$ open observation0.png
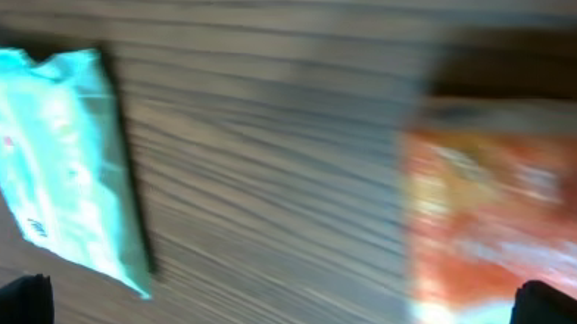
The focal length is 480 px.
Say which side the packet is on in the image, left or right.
right
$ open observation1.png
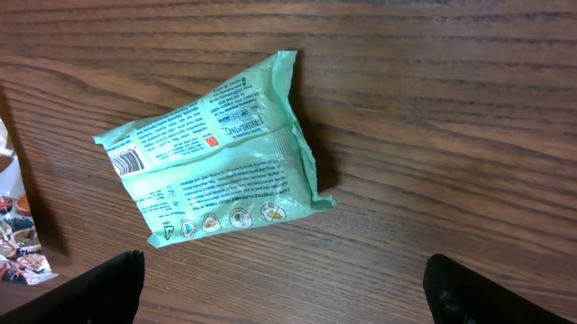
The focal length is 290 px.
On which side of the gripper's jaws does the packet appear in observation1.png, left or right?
left
